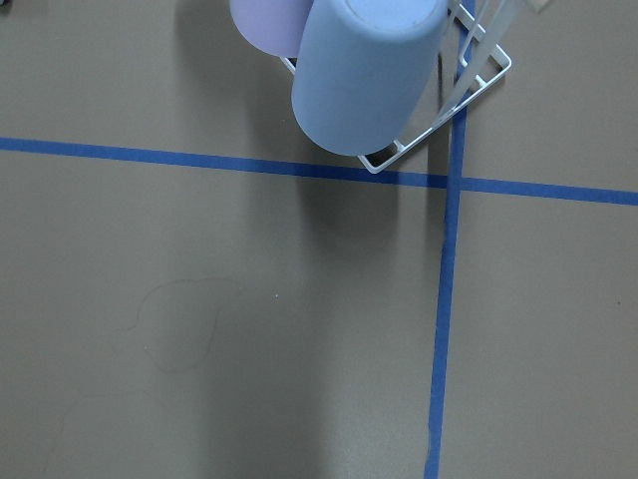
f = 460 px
The depth of the point at (395, 191) is 35.8 centimeters.
The depth of the point at (575, 318) is 34.8 centimeters.
The depth of the point at (520, 463) is 34.2 centimeters.
The depth of the point at (435, 463) is 34.5 centimeters.
